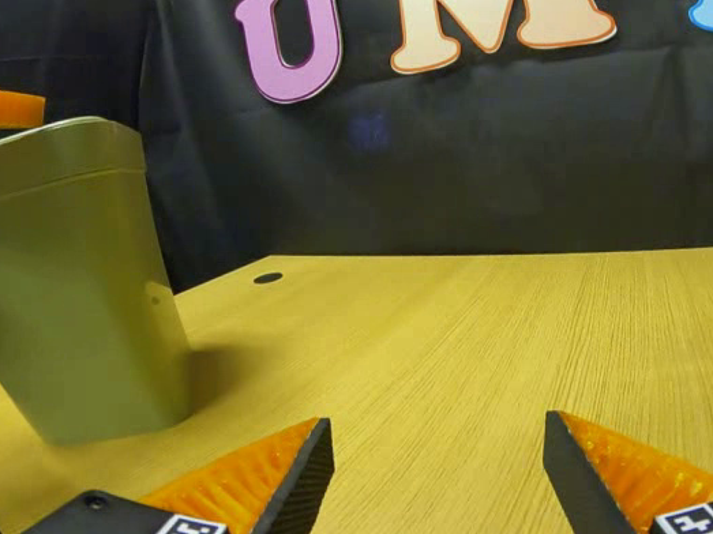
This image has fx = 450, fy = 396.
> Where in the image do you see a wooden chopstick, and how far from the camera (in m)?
No wooden chopstick in this image.
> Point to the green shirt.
Not in frame.
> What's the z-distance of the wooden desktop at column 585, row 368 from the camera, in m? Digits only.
0.317
